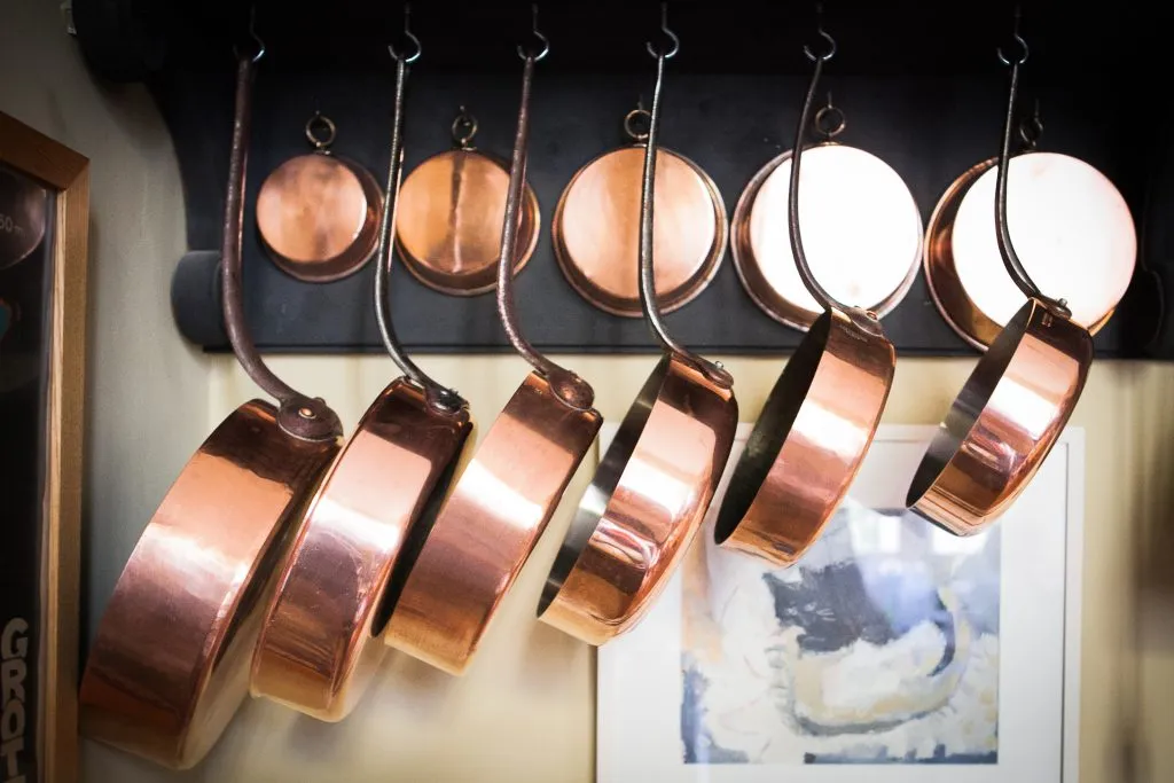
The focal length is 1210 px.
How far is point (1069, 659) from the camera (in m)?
0.765
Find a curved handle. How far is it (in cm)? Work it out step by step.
Position in the image: (235, 325)
Endpoints: (239, 56), (288, 433)
Apparent size = √((288 - 239)² + (433 - 56)²) = 380 px
Real size ≈ 21.3 cm
Distance from the camera = focal length · real size / apparent size = 1210 · 21.3 / 380 = 67.8 cm
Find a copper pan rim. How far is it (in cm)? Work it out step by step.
Position in the image: (666, 296)
Endpoints: (557, 263), (727, 233)
Apparent size = √((727 - 557)² + (263 - 233)²) = 173 px
Real size ≈ 10.7 cm
Distance from the camera = focal length · real size / apparent size = 1210 · 10.7 / 173 = 74.8 cm
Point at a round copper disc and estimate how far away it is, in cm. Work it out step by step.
Position in the image: (1042, 240)
Endpoints: (925, 271), (1132, 218)
Apparent size = √((1132 - 925)² + (271 - 218)²) = 214 px
Real size ≈ 13.2 cm
Distance from the camera = focal length · real size / apparent size = 1210 · 13.2 / 214 = 74.6 cm
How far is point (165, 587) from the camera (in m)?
0.611
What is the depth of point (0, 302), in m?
0.586
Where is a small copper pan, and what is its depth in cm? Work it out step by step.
Position in the image: (209, 546)
Endpoints: (156, 757), (261, 47)
Apparent size = √((261 - 156)² + (757 - 47)²) = 718 px
Real size ≈ 36.8 cm
Distance from the camera = focal length · real size / apparent size = 1210 · 36.8 / 718 = 62.0 cm
